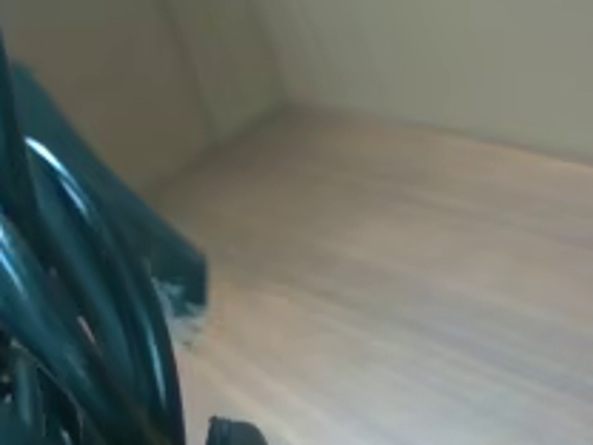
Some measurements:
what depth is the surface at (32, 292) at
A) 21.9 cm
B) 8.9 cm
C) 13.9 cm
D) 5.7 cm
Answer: B
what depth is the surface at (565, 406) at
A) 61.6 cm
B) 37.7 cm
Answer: A
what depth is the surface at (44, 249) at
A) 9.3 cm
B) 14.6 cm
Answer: A
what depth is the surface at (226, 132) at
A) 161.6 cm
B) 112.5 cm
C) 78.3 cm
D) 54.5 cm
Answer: B
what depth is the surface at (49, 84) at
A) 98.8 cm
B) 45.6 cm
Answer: A
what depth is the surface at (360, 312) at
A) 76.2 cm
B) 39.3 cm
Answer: A
